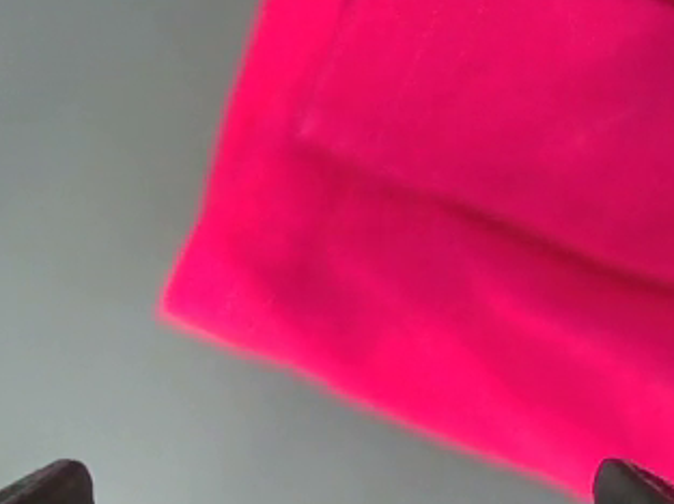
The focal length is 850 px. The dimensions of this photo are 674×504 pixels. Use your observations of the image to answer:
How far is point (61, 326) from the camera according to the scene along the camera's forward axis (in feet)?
0.711

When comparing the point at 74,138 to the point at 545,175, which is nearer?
the point at 545,175

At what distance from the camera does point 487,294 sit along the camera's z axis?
18.1 centimetres

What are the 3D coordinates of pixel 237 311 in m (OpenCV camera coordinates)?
(-0.023, 0.014, 0.199)

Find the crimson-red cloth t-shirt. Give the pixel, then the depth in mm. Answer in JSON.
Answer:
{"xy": [642, 162], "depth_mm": 167}

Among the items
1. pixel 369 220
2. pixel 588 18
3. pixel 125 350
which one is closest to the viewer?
pixel 588 18

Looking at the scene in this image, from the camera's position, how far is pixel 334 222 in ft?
0.618

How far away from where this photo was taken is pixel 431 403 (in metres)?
0.192

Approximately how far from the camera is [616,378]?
0.576ft

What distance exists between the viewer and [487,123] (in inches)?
6.84

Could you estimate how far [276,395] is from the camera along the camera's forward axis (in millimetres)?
206

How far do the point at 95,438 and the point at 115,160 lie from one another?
7.4 cm

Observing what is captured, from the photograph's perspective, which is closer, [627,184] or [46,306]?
[627,184]

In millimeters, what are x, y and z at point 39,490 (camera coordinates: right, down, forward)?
(-44, 35, 122)

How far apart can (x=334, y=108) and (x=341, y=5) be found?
0.020 meters

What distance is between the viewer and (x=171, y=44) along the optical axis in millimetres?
194

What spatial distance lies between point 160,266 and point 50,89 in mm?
47

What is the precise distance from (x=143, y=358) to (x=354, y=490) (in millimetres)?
63
